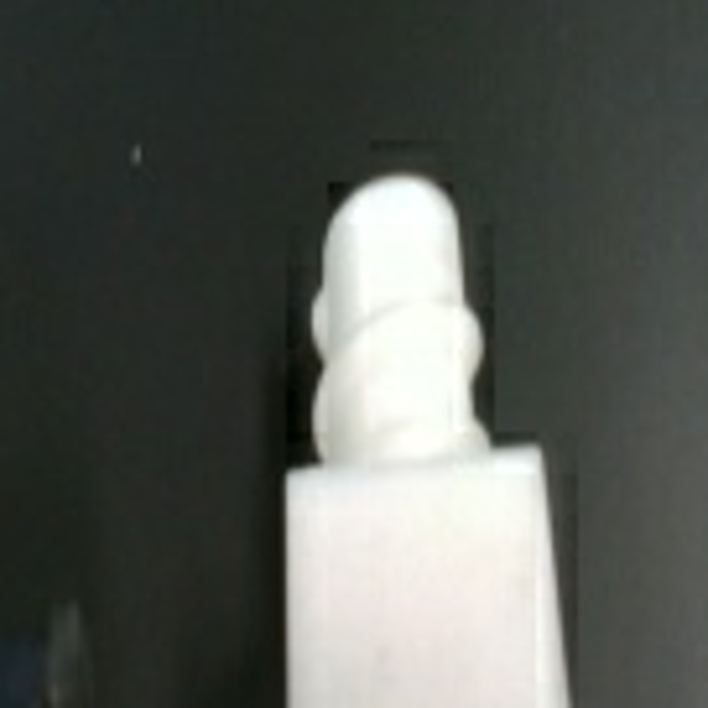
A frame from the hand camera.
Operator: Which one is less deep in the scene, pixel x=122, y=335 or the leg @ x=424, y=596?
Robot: the leg @ x=424, y=596
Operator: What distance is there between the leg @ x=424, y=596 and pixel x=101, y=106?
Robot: 8.4 cm
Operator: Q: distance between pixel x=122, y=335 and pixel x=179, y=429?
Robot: 1.4 cm
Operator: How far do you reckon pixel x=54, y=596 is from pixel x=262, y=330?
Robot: 3.8 cm
